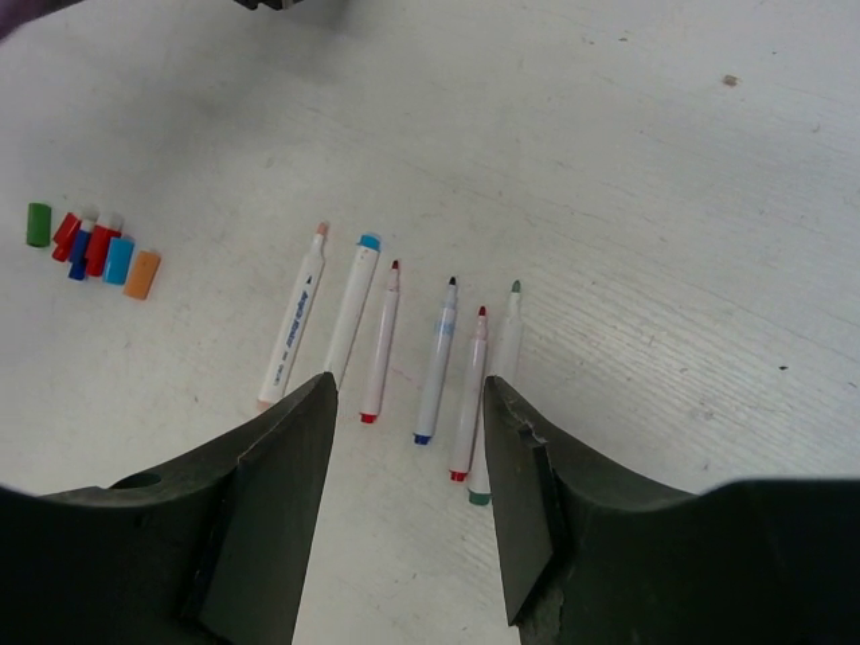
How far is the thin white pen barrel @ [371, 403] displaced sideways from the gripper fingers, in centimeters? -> Estimate: 2.5 cm to the left.
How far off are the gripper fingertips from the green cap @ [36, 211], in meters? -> I estimate 0.366 m.
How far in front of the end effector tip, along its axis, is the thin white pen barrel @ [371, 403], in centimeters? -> Roughly 6.5 cm ahead of the tips.
